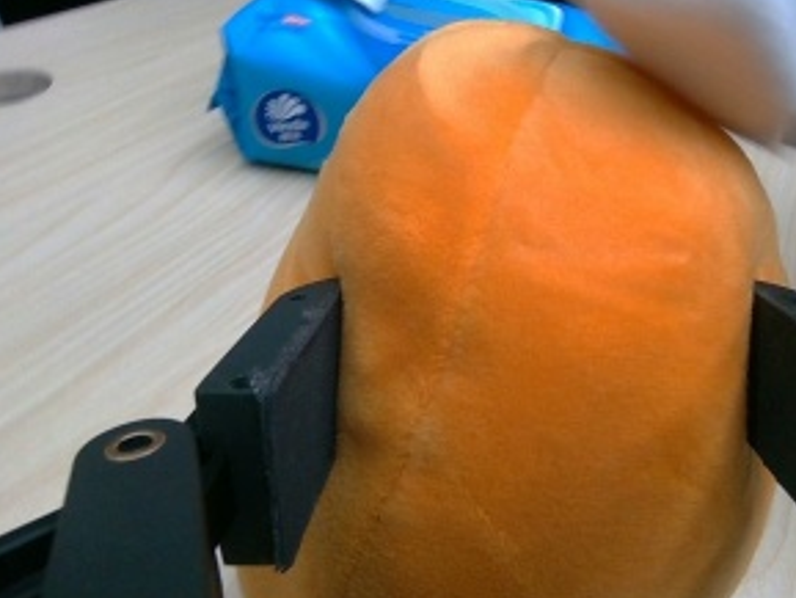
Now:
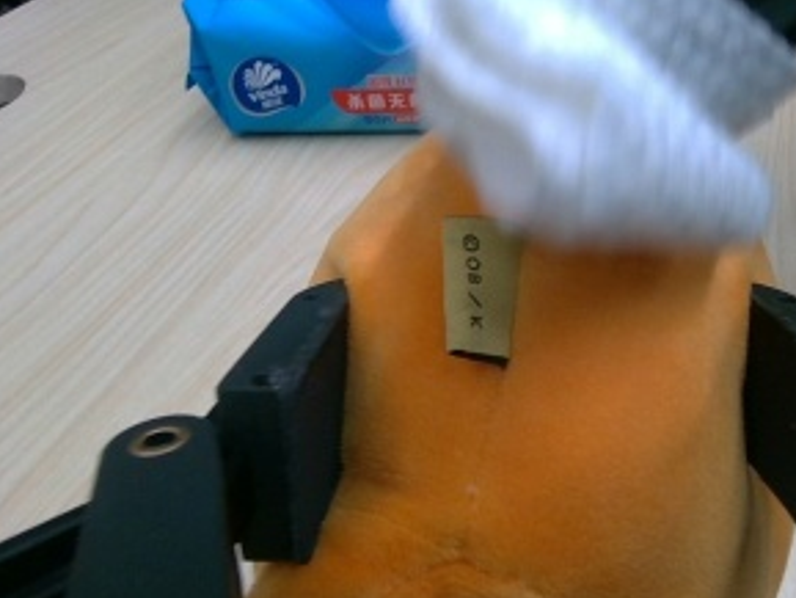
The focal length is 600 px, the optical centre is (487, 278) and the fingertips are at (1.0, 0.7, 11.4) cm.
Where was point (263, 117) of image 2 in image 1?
[278, 148]
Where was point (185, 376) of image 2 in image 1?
[169, 375]
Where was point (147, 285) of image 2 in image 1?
[125, 292]
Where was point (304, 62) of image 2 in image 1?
[328, 102]
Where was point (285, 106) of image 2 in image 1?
[301, 141]
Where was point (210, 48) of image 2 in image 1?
[240, 74]
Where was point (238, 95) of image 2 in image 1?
[258, 123]
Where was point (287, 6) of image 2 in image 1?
[324, 48]
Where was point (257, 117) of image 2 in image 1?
[272, 148]
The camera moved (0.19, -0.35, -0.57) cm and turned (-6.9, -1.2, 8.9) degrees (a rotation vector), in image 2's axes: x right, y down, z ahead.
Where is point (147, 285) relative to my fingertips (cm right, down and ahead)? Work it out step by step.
In image 1: (125, 292)
Lens distortion: small, but the parallax is too slight for a reliable depth
Depth by eye ≈ 24.5 cm
Right of the camera = (x - centre x) × depth / focal length = (147 - 487) × 24.5 / 600 = -13.9 cm
Down from the camera = (y - centre y) × depth / focal length = (285 - 278) × 24.5 / 600 = 0.3 cm
Offset = (right, down, depth) - fingertips = (-13.9, 0.3, 24.5) - (1.0, 0.7, 11.4) = (-14.9, -0.4, 13.1) cm
Between the fingers? no
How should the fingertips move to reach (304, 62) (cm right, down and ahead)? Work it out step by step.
In image 1: (328, 102)
Lens distortion: small
Without the rotation = (328, 102) rotated by (6.9, 1.2, -8.9) degrees = (303, 49)
Disparity in y = 49 - 62 = -13 px
Pixels from centre = 49 - 278 = -229 px
Depth = (focal length × move down - pixels from centre × move ahead) / disparity = (600 × (-0.35) - (-229) × (-0.57)) / (-13) = (-210 - 130.53) / (-13) = -340.53 / (-13) = 26.2 cm
Right of the camera = (x - centre x) × depth / focal length = (304 - 487) × 26.2 / 600 = -8.0 cm
Down from the camera = (y - centre y) × depth / focal length = (62 - 278) × 26.2 / 600 = -9.4 cm
Offset = (right, down, depth) - fingertips = (-8.0, -9.4, 26.2) - (1.0, 0.7, 11.4) = (-9.0, -10.1, 14.8) cm
Between the fingers? no
